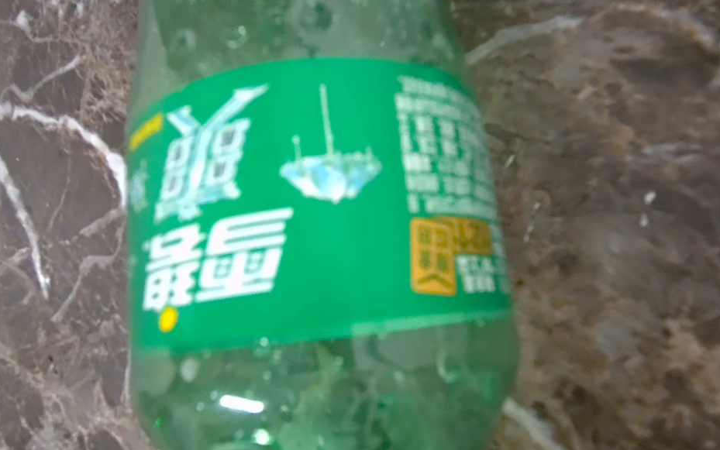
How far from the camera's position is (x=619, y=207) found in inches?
4.01

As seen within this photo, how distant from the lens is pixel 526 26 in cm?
11.4

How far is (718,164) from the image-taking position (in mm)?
96

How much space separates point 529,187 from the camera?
0.109 meters

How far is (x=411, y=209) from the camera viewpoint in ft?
0.215

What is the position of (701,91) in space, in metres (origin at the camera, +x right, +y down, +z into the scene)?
(0.063, -0.023, 0.099)

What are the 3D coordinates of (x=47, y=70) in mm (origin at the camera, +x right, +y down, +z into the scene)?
(-113, -52, 183)

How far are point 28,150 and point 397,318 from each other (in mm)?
176

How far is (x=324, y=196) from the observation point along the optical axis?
6.3cm

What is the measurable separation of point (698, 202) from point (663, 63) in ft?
0.085

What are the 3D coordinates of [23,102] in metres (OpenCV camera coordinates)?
(-0.124, -0.042, 0.187)

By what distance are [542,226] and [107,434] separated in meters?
0.131

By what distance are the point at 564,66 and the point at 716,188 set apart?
35 mm

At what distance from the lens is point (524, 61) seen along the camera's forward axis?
11.3cm

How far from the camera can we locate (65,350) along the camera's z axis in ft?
0.528

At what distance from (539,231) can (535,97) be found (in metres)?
0.026

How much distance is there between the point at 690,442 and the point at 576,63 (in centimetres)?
6.9

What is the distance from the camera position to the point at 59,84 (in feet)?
0.588
